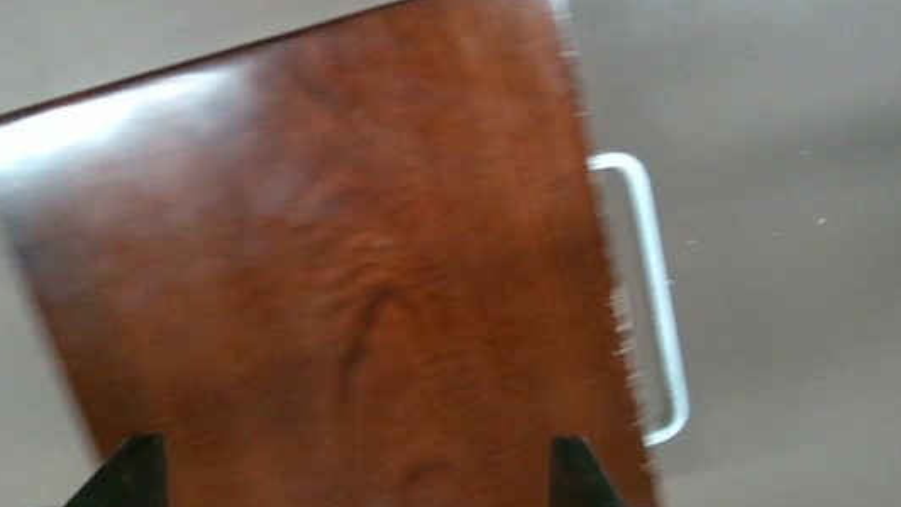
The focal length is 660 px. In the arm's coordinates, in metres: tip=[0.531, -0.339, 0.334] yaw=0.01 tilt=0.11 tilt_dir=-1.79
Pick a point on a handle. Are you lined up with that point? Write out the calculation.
Handle: at (627, 167)
Spot straight below the gripper: (381, 305)
Offset right in the image ≈ 0.172 m
Offset up in the image ≈ 0.032 m
Image right, in the arm's axes = (cos(yaw), sin(yaw)) = (cos(0.01), sin(0.01)) = (1.000, 0.010)
Image up, in the arm's axes = (-sin(yaw), cos(yaw)) = (-0.010, 1.000)
Move = offset right × image right + offset up × image up = 0.172 × (1.000, 0.010) + 0.032 × (-0.010, 1.000) = (0.172, 0.034) m
New position = tip + move = (0.531, -0.339) + (0.172, 0.034) = (0.703, -0.305) m
Length of the move = √(0.172² + 0.034²) = 0.175 m
Lined up (within 0.02 m)? 0.175 ≥ 0.02, so no
